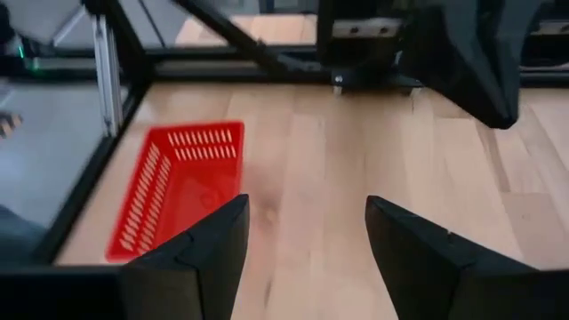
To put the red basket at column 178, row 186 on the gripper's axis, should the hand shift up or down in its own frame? down
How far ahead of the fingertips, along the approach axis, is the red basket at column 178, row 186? around 8.6 in
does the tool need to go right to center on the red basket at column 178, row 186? no
